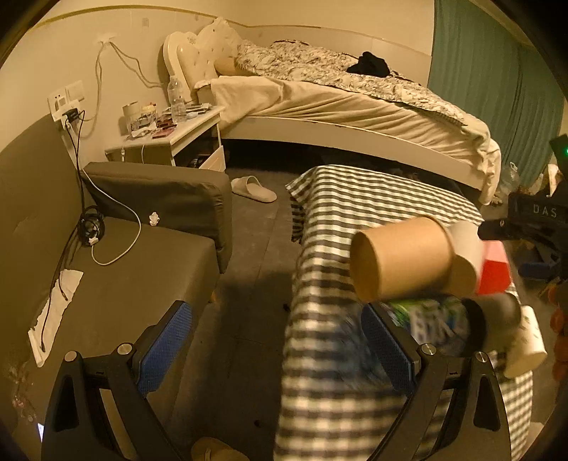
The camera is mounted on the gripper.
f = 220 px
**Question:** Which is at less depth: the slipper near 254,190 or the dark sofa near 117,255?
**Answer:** The dark sofa.

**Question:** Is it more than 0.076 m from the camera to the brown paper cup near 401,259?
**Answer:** Yes.

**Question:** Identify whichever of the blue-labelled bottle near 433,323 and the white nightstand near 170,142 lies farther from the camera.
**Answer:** The white nightstand.

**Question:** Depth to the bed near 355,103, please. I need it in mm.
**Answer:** 865 mm.

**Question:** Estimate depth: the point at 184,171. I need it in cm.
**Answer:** 51.1 cm.

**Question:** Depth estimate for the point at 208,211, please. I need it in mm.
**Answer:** 514 mm.

